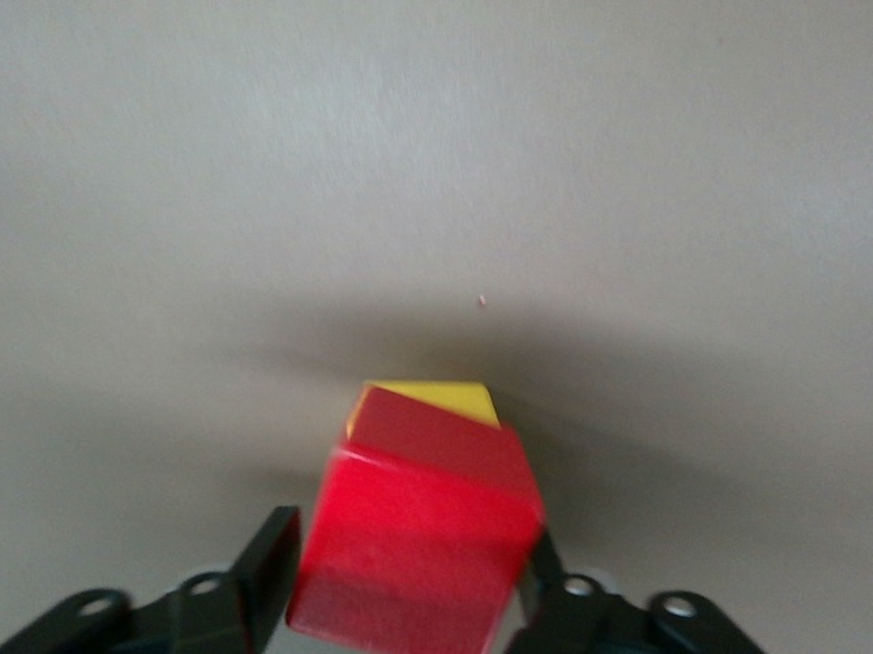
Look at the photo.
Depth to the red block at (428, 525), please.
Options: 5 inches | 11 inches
5 inches
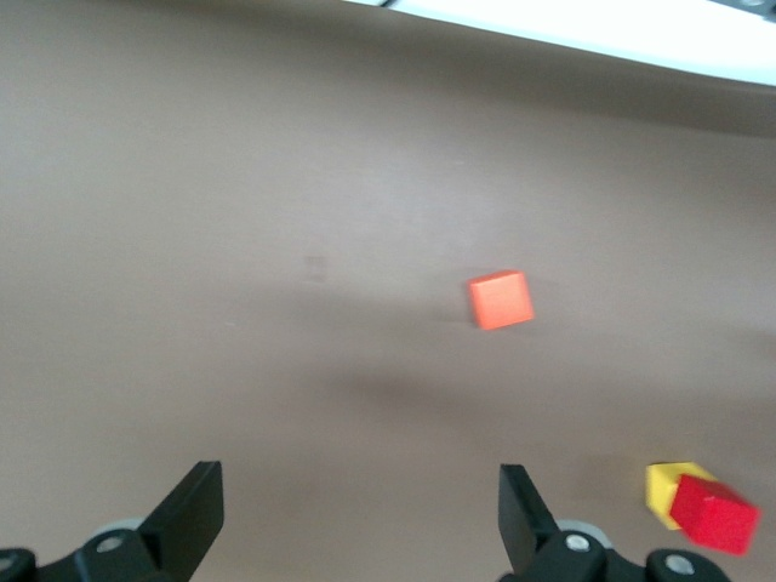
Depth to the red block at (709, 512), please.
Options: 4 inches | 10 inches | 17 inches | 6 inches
17 inches
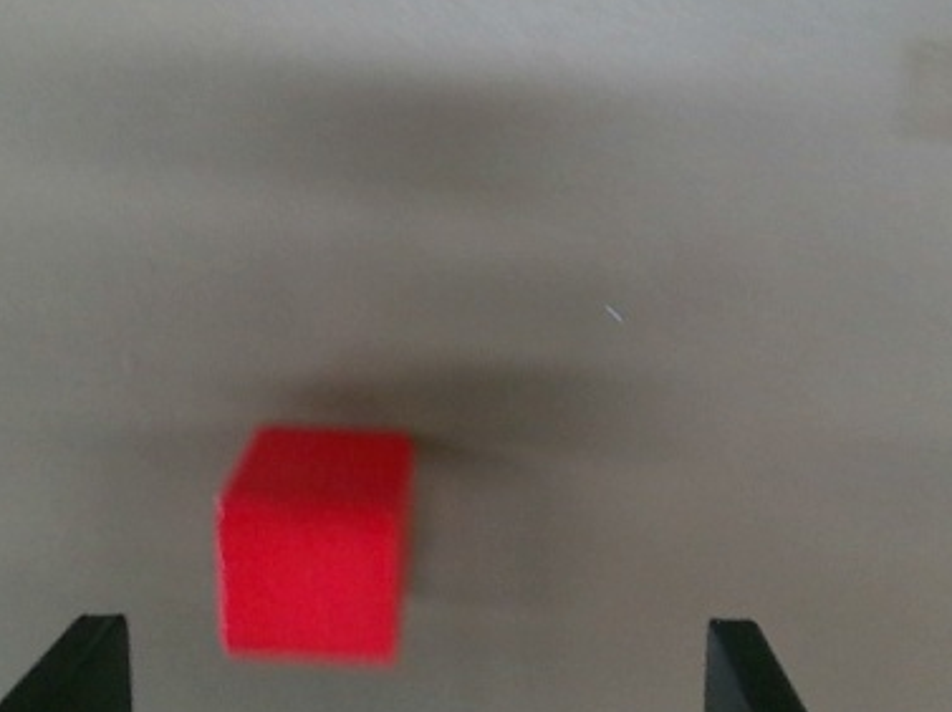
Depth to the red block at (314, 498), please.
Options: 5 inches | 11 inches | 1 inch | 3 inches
11 inches
